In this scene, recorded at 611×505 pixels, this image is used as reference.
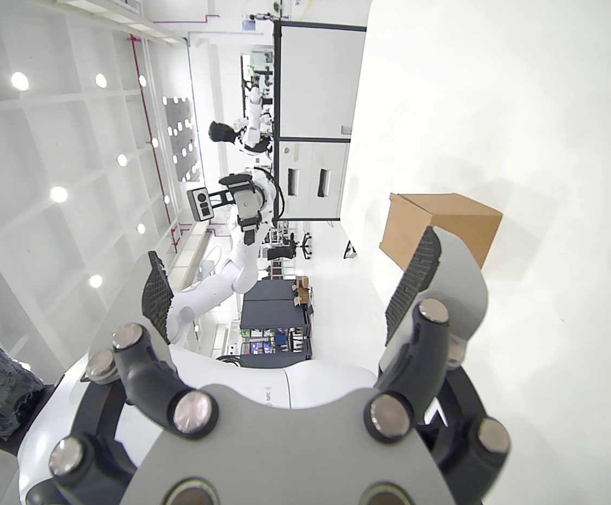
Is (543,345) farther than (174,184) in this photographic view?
No

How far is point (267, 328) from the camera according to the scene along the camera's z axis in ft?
16.376

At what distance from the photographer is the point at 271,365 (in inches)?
188.73

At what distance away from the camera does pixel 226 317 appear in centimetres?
597.4

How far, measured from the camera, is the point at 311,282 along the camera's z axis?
508.2cm

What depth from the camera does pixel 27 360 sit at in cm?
331.2

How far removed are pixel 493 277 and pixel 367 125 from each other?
1.550ft

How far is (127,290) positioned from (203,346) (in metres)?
6.485

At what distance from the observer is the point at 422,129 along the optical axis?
397 millimetres

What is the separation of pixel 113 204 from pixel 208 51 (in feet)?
13.156

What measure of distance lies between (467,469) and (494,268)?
0.903 feet

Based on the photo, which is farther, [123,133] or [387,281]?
[123,133]

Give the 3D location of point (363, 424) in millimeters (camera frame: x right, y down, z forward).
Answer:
(12, 36, 56)

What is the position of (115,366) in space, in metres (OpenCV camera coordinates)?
(-0.056, 0.034, 0.074)

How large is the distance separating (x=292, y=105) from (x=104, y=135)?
5551 mm

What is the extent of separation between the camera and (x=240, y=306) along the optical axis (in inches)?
229.77

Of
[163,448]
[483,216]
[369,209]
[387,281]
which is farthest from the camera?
[369,209]

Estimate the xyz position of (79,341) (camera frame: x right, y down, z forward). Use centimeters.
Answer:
(-376.0, 148.5, 408.9)

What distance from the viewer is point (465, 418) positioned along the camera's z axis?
0.074 metres

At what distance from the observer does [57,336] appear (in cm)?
370.2

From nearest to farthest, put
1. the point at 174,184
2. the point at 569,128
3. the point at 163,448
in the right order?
the point at 163,448, the point at 569,128, the point at 174,184

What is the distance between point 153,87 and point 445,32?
25.016ft

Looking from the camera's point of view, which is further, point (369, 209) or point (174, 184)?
point (174, 184)
